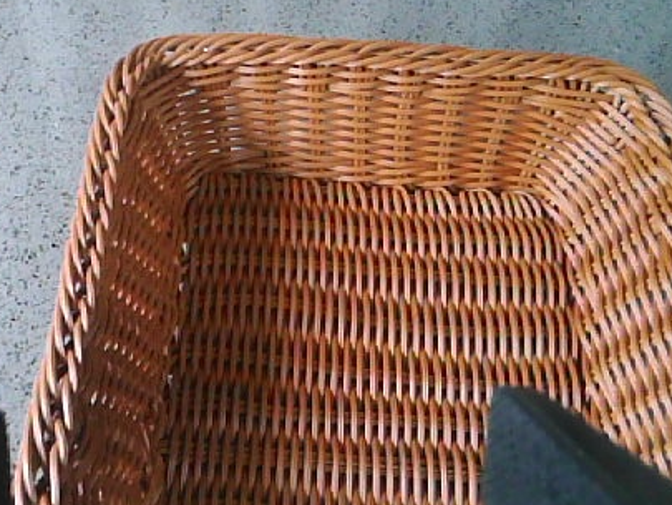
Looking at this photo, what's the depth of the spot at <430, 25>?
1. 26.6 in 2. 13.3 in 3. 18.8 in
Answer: 3
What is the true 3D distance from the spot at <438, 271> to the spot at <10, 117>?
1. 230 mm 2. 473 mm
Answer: 1
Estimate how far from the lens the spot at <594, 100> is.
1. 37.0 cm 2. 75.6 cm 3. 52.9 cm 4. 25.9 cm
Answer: 1
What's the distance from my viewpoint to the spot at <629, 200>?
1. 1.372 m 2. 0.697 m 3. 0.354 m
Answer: 3
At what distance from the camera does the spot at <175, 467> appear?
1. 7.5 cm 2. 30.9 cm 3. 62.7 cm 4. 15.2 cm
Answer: 2
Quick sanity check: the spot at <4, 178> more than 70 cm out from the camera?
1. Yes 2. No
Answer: 2
